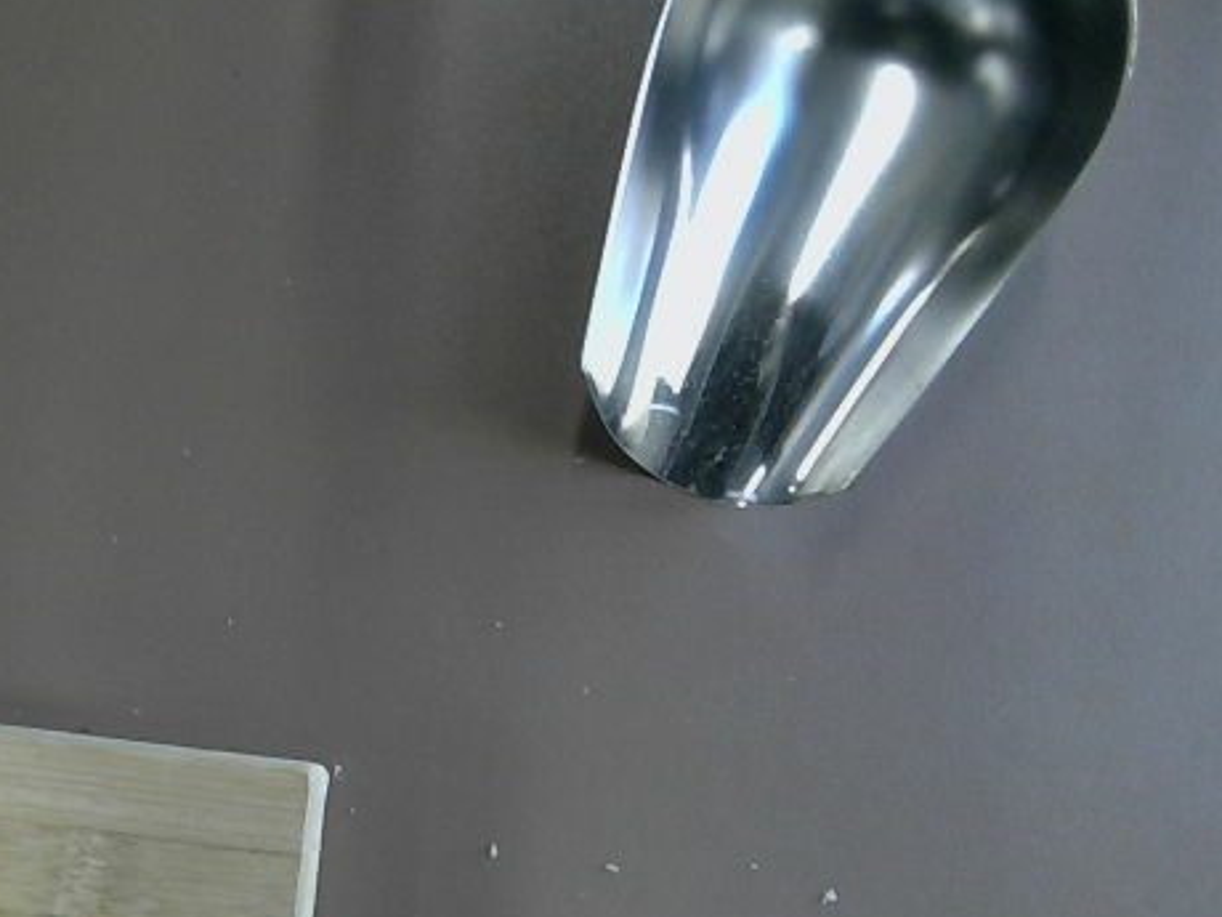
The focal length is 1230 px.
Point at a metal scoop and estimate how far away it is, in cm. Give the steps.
Pixel: (854, 150)
Endpoints: (623, 172), (1014, 259)
Size in the image = √((1014 - 623)² + (259 - 172)²) = 401 px
Physical size ≈ 8.8 cm
Depth = focal length · physical size / size in the image = 1230 · 8.8 / 401 = 27.0 cm
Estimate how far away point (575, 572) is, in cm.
30.2
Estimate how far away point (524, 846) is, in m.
0.301
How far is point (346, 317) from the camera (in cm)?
30.9
